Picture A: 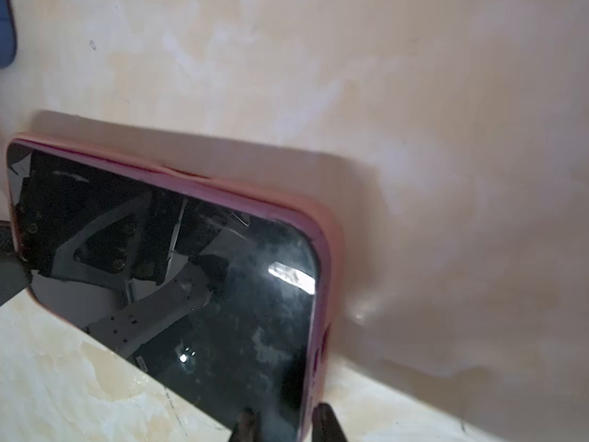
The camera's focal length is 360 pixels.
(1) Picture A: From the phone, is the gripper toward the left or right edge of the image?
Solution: right
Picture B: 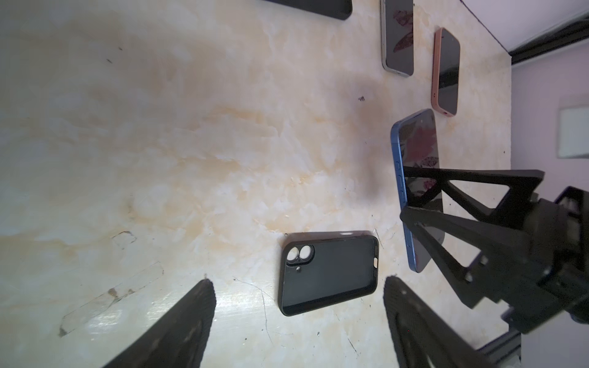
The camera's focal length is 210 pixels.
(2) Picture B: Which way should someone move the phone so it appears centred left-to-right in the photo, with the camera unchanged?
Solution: left
